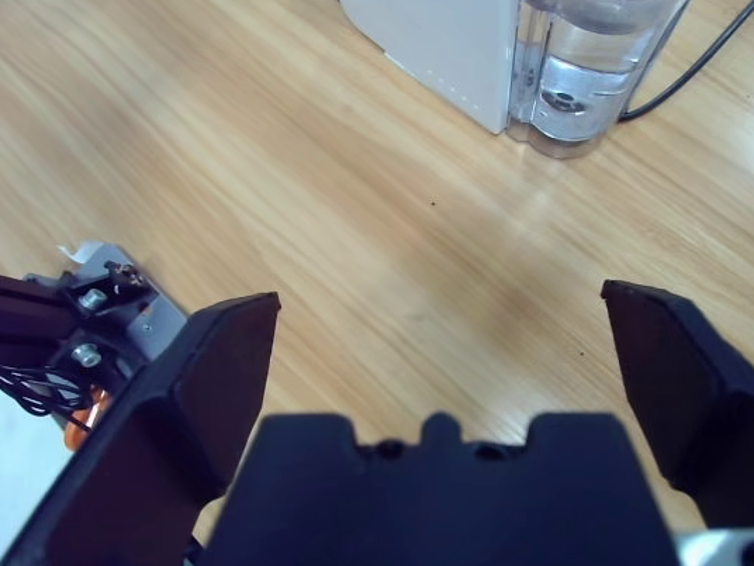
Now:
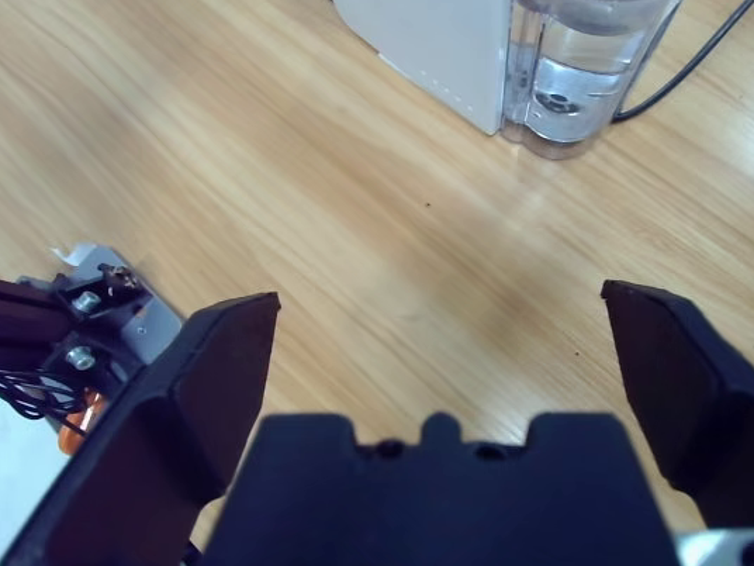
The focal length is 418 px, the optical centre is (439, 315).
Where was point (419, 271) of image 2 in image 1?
[424, 270]
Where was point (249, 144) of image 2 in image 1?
[255, 142]
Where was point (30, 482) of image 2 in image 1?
[35, 478]
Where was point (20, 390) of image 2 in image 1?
[26, 387]
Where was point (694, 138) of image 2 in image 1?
[701, 138]
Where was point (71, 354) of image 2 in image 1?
[77, 351]
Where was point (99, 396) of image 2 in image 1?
[105, 393]
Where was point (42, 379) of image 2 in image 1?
[49, 376]
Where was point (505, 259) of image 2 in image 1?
[510, 259]
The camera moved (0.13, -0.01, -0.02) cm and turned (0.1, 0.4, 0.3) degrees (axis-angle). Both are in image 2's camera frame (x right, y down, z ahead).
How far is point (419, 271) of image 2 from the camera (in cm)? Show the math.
Same point in image 1: (424, 270)
Lens distortion: small
Without the rotation = (424, 270) rotated by (-0.1, -0.4, -0.3) degrees = (421, 271)
Disparity in x = 421 − 419 = 2 px, too small to triangulate
Depth ≈ 32.2 cm
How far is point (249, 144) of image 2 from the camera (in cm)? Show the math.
Same point in image 1: (255, 142)
Lens distortion: small
Without the rotation = (255, 142) rotated by (-0.1, -0.4, -0.3) degrees = (251, 143)
Disparity in x = 251 − 249 = 2 px, too small to triangulate
Depth ≈ 35.3 cm
